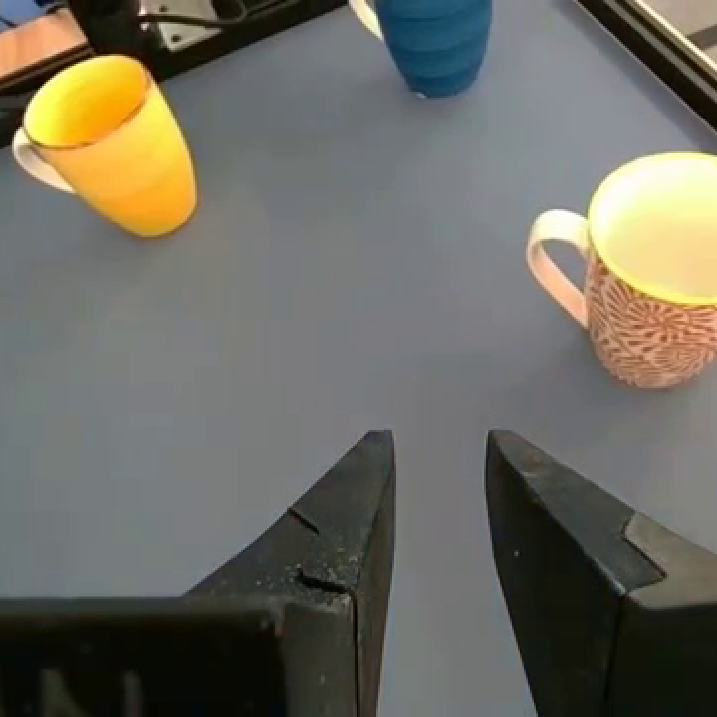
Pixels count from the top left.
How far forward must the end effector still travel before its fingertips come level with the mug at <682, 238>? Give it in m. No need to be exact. 0.19 m
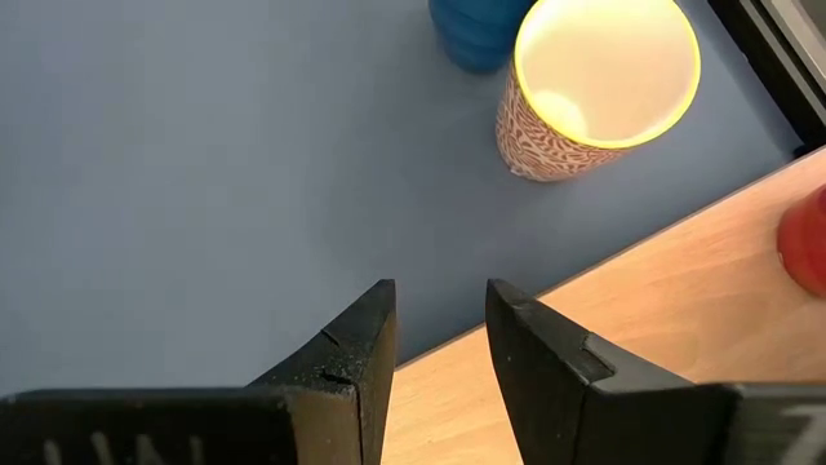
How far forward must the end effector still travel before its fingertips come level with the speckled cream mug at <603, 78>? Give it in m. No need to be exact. 0.17 m
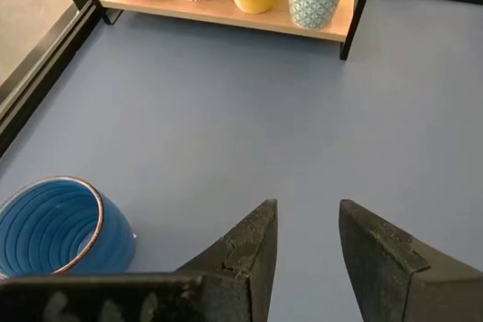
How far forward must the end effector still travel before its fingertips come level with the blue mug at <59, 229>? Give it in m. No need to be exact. 0.15 m
